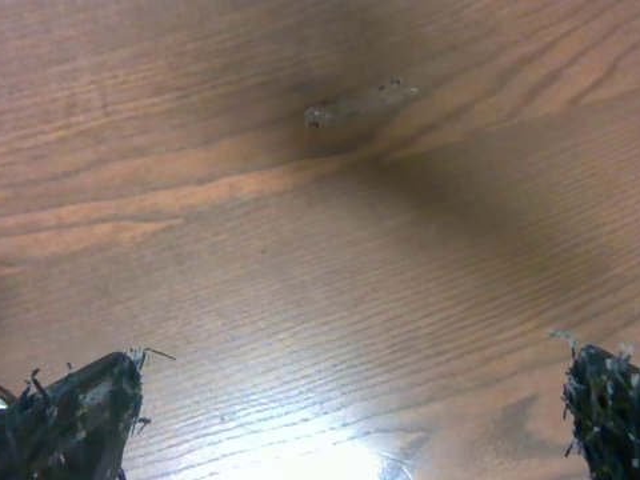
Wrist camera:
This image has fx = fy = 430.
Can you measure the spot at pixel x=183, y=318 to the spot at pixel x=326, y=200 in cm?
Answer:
The distance of the spot at pixel x=183, y=318 from the spot at pixel x=326, y=200 is about 12.1 cm.
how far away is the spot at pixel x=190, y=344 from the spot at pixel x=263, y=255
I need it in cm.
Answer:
The distance from the spot at pixel x=263, y=255 to the spot at pixel x=190, y=344 is 7.4 cm.
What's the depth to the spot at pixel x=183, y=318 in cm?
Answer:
Looking through the camera, the spot at pixel x=183, y=318 is about 28.5 cm away.
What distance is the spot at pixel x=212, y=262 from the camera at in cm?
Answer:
Looking through the camera, the spot at pixel x=212, y=262 is about 29.0 cm away.
